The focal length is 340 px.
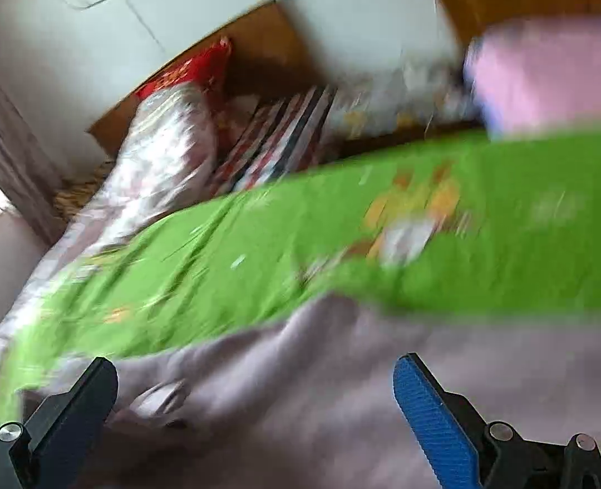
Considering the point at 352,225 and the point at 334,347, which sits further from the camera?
the point at 352,225

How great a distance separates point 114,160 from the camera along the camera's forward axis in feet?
6.74

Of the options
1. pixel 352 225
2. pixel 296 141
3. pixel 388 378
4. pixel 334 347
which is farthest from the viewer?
pixel 296 141

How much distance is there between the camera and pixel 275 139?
1193 mm

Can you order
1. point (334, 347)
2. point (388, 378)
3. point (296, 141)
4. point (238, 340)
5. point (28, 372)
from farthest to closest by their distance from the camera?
point (296, 141) > point (28, 372) > point (238, 340) > point (334, 347) > point (388, 378)

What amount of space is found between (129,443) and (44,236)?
2.30 metres

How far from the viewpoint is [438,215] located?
0.31 metres

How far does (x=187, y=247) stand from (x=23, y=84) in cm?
242.0

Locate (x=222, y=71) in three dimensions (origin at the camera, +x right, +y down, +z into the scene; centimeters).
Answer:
(-32.2, -78.1, 136.4)

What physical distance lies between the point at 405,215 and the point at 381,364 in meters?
0.16

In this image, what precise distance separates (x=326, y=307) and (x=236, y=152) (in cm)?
110.6

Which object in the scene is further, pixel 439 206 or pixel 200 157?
pixel 200 157

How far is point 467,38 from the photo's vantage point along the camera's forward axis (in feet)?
3.28

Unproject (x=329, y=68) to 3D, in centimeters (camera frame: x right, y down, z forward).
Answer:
(14.8, -79.0, 139.5)

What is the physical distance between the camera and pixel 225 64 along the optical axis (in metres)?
1.37

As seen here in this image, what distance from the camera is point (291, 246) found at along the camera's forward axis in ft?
1.22

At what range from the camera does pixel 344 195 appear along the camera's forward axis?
400mm

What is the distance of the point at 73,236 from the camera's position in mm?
1264

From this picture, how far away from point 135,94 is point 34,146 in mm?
1043

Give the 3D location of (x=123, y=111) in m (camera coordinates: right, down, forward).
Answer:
(-1.030, -0.826, 1.751)

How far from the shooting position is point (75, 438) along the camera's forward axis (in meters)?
0.07

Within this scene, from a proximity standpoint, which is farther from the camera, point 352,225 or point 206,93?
point 206,93

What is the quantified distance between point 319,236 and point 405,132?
0.85 metres
